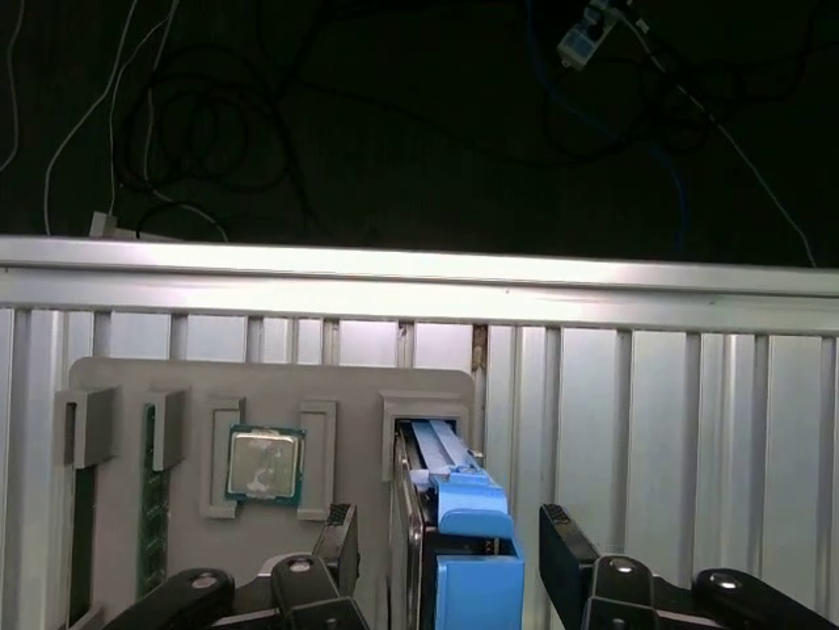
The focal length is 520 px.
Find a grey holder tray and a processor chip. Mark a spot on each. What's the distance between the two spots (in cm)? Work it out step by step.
Grey holder tray: pixel (262, 387), depth ~ 26.3 cm
Processor chip: pixel (268, 461), depth ~ 25.1 cm
Gap across the image ~ 3.5 cm
Depth gap = 26.3 - 25.1 = 1.2 cm
Straight-line distance = sqrt(gap across the image**2 + depth gap**2) = sqrt(3.5**2 + 1.2**2) = 3.7 cm
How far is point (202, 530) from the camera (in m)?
0.261
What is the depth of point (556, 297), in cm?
28.3
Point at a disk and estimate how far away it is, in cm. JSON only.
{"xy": [454, 524], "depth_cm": 11.6}
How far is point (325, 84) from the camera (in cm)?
110.1
